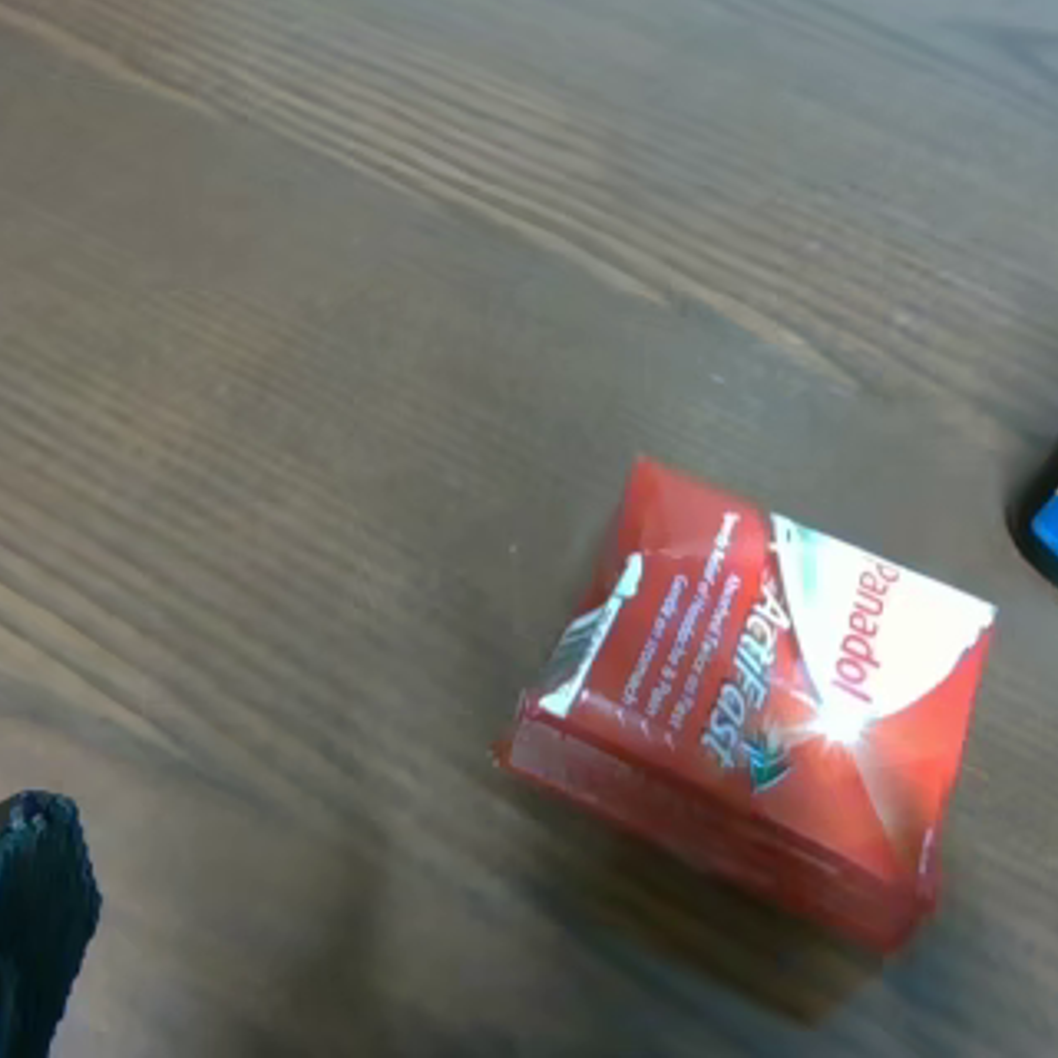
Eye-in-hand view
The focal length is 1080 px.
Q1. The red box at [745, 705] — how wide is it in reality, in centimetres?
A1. Roughly 7.8 cm.

